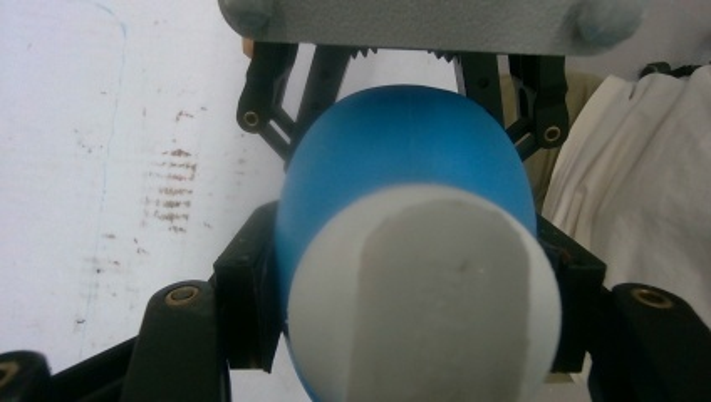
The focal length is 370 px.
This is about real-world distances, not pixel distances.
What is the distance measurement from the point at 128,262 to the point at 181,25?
212 mm

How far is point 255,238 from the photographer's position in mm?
80

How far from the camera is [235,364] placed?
0.241 feet

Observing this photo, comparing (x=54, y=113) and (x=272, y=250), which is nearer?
(x=272, y=250)

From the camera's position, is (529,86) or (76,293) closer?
(529,86)

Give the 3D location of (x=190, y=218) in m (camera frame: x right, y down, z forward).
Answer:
(-0.145, 0.015, 0.317)

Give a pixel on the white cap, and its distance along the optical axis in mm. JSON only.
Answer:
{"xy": [423, 293], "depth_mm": 53}

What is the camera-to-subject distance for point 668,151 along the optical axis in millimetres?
324

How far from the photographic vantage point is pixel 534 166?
1.399ft

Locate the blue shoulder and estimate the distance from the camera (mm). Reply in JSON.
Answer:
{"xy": [403, 138], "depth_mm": 64}

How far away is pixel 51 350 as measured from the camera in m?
0.32

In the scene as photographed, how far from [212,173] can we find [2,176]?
180mm

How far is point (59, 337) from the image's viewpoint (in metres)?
0.32

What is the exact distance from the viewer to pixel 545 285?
0.06m

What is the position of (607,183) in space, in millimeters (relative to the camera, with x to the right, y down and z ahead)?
(256, -19, 368)

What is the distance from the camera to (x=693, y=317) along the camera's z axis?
0.201ft

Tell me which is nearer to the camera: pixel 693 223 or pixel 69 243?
pixel 693 223

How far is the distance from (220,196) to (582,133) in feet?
1.26

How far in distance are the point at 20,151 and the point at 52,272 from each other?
0.11 metres
